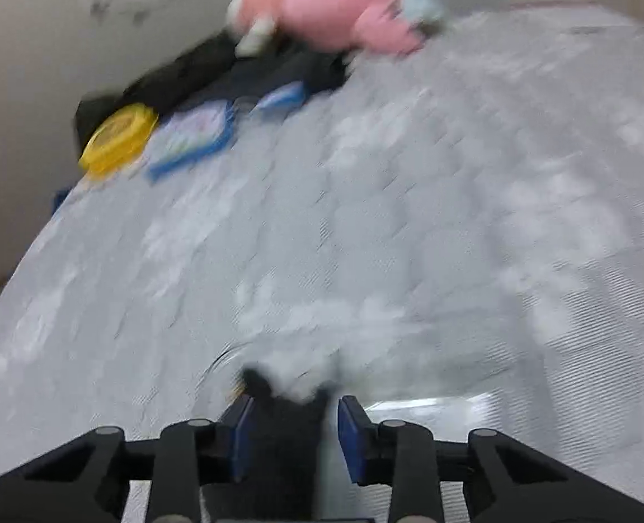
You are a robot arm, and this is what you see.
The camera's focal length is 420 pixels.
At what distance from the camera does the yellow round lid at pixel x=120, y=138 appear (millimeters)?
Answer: Somewhere near 689 mm.
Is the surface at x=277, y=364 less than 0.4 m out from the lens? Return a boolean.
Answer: true
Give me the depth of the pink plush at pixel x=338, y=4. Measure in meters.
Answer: It's roughly 0.726 m from the lens.
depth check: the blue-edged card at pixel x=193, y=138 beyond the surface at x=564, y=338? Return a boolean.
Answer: true
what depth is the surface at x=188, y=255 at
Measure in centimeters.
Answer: Roughly 43.6 cm from the viewpoint.
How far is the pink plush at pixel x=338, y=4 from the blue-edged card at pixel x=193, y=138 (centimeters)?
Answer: They're about 42.2 cm apart.
